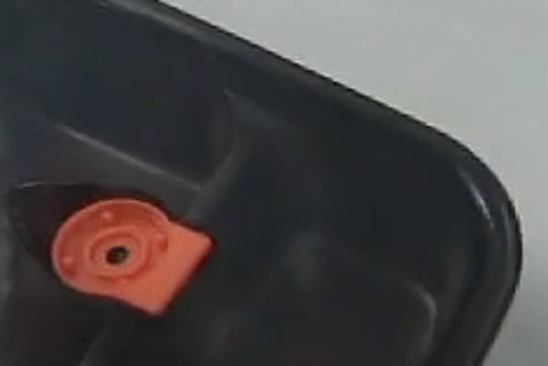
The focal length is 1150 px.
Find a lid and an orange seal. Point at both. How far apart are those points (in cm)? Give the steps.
Lid: at (64, 273), depth: about 30.6 cm
Orange seal: at (120, 250), depth: about 31.2 cm
Offset across the image: about 1.5 cm
Depth offset = 31.2 - 30.6 = 0.6 cm
Distance = sqrt(offset across the image^2 + depth offset^2) = sqrt(1.5^2 + 0.6^2) = 1.6 cm
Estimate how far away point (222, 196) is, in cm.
33.6
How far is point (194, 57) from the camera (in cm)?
34.7
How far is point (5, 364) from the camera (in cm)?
34.2
